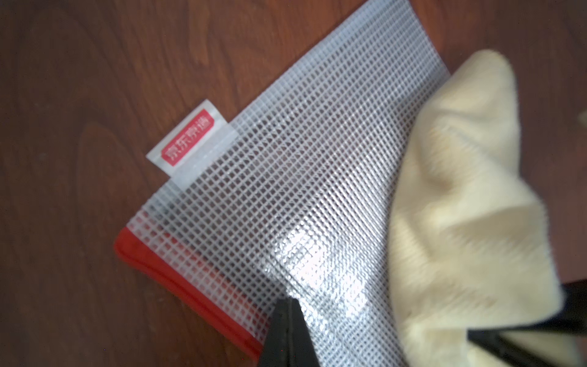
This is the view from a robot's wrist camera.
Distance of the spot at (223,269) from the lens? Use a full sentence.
The spot at (223,269) sits 9 centimetres from the camera.

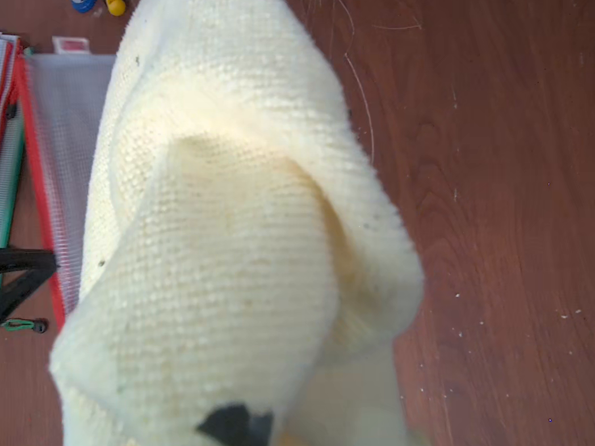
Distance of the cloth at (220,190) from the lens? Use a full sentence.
The cloth at (220,190) sits 8 centimetres from the camera.

